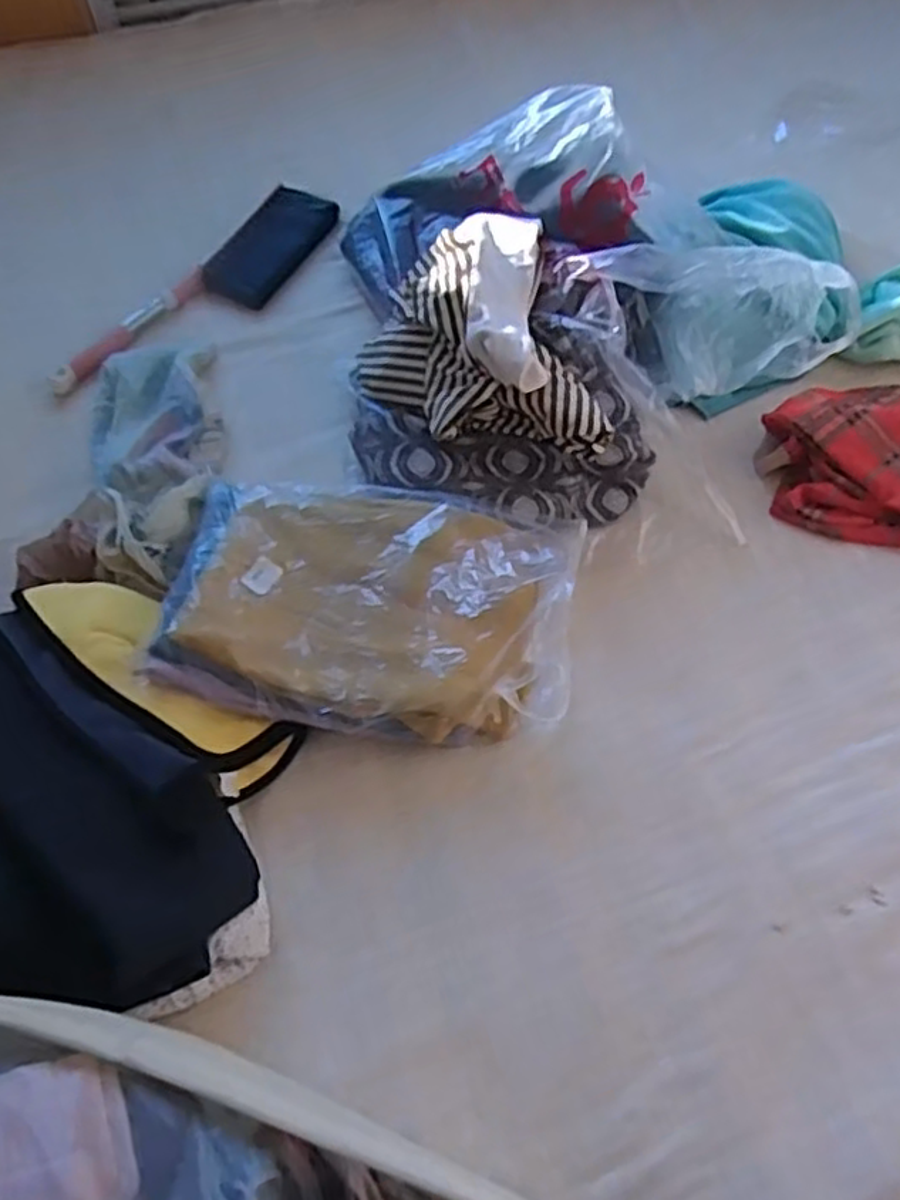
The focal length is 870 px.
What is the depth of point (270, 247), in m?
1.05
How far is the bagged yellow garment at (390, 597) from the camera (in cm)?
78.6
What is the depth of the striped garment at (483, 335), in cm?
86.4
